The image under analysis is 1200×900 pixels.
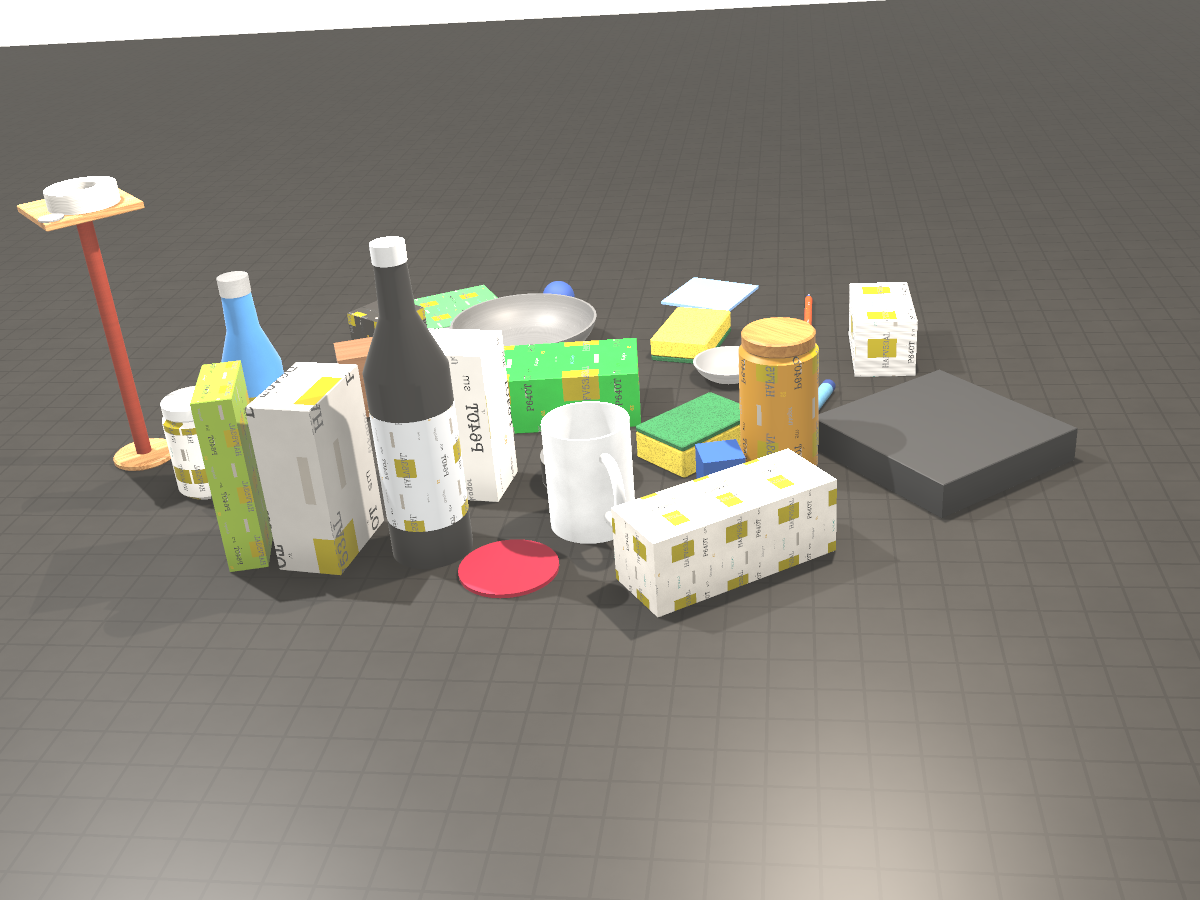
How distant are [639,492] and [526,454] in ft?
0.502

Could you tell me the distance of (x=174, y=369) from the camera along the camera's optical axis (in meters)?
1.667

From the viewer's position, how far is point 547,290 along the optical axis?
1.725 metres

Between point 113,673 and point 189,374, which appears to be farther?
point 189,374

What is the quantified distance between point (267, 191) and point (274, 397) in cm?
135.0

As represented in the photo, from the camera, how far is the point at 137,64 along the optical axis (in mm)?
3680

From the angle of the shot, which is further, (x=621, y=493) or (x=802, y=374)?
(x=802, y=374)

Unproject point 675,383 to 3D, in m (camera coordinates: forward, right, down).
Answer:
(1.520, 0.088, -0.078)

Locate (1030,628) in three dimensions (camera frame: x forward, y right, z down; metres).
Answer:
(1.054, 0.348, 0.144)

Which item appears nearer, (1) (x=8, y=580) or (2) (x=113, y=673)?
(2) (x=113, y=673)

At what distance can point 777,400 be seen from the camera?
4.093 ft

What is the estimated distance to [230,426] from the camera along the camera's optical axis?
1152 millimetres

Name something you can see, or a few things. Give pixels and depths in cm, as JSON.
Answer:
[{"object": "box", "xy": [724, 530], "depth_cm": 110.2}]

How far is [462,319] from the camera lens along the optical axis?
5.399ft

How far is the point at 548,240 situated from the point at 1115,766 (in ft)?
4.322

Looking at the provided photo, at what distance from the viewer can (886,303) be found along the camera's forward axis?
151.1 centimetres

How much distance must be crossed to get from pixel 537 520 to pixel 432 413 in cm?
18.4

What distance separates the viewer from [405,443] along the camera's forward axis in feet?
3.736
